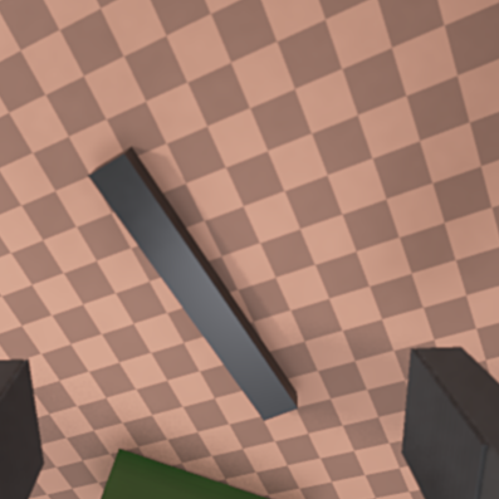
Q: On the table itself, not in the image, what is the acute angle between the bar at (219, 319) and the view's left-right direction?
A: 60°
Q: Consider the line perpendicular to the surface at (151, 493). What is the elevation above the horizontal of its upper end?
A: 0°
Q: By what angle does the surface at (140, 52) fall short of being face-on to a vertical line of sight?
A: 0°
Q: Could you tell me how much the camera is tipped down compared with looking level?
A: 63°
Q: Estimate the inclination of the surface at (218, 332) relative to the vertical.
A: 90°
